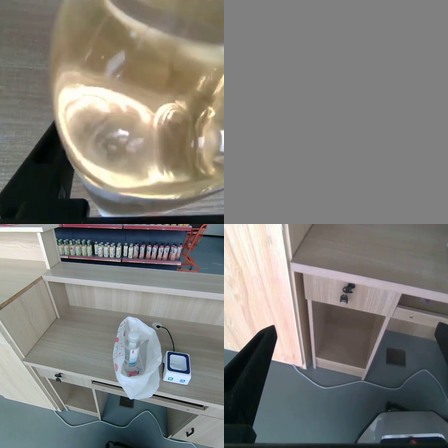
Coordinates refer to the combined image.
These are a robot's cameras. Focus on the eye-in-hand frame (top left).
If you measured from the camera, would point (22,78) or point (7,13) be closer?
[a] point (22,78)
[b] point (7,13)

a

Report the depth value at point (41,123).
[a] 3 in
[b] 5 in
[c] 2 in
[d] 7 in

d

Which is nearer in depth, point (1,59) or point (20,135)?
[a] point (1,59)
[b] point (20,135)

b

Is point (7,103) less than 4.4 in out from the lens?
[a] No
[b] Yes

a

